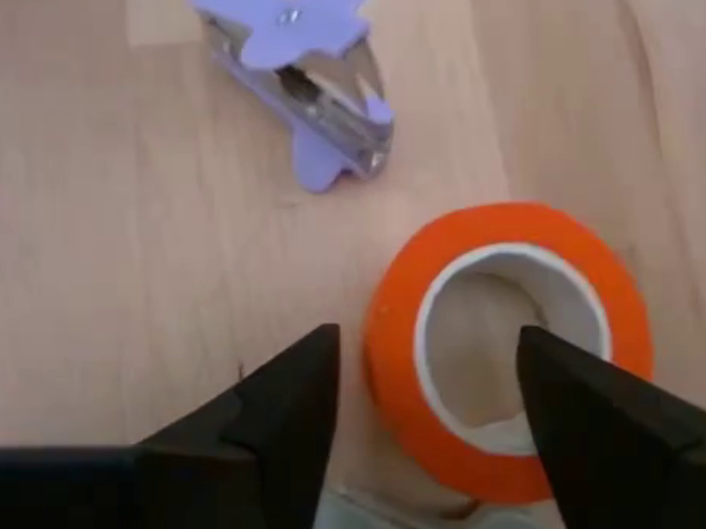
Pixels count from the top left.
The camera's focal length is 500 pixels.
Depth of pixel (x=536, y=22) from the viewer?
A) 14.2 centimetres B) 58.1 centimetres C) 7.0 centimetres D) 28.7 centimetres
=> A
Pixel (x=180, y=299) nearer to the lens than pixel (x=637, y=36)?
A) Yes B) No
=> A
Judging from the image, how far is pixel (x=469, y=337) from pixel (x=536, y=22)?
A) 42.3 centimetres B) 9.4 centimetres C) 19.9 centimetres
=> B
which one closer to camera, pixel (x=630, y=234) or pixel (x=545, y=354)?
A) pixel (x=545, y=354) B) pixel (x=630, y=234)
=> A
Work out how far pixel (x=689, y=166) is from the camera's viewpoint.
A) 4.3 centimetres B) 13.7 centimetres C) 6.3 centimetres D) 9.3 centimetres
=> B
